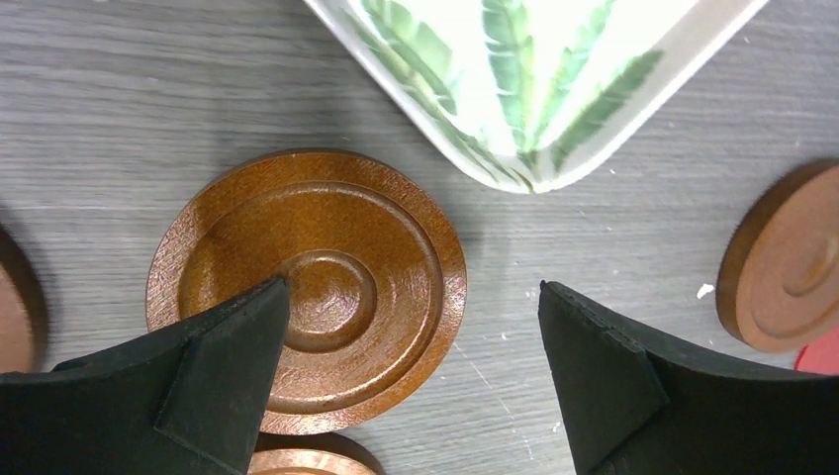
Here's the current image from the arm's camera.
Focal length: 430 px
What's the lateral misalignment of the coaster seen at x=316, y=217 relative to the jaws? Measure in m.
I'd say 0.033 m to the left.
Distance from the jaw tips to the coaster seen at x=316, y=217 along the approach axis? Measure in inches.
0.7 in forward.
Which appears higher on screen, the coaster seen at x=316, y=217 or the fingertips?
The coaster seen at x=316, y=217 is higher in the camera image.
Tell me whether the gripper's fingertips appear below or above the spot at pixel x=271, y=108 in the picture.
In the picture, the gripper's fingertips are below the spot at pixel x=271, y=108.
